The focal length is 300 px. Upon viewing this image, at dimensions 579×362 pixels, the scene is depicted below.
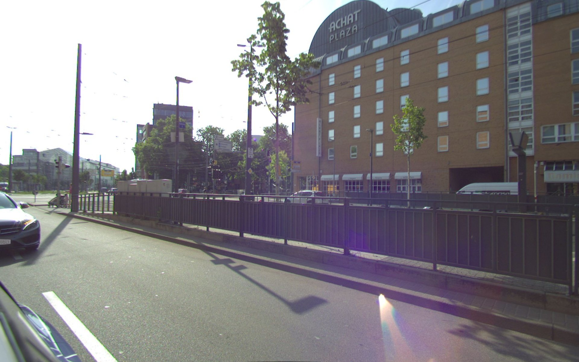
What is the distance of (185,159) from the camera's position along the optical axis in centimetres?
7673

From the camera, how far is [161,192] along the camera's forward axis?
32.8 ft

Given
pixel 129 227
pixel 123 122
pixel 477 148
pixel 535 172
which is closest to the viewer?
pixel 129 227

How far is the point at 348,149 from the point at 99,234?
36771 millimetres

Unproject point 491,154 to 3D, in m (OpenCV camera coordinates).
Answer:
(21.11, -2.60, 30.81)

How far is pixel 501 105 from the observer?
99.6ft

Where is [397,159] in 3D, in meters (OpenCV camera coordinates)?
(14.02, -2.47, 37.62)

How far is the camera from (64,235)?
947 centimetres

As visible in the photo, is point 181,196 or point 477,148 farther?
point 477,148

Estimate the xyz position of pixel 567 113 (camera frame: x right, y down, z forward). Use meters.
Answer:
(25.26, -5.76, 26.88)

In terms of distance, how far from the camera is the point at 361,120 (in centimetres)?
4146

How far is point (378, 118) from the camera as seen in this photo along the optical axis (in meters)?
39.6

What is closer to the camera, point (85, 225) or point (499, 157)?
point (85, 225)

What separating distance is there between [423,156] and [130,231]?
33651mm

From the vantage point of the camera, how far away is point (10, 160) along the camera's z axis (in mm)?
65839

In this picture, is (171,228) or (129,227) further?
(129,227)

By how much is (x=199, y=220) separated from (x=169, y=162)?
74.2 meters

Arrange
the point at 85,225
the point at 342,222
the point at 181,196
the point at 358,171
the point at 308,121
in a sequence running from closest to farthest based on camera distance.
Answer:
the point at 342,222 → the point at 181,196 → the point at 85,225 → the point at 358,171 → the point at 308,121

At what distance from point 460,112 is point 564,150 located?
9.54 meters

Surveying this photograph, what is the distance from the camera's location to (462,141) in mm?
32668

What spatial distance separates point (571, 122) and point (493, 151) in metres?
6.14

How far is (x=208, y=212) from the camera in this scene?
26.1ft

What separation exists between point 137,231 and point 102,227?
2.84 metres
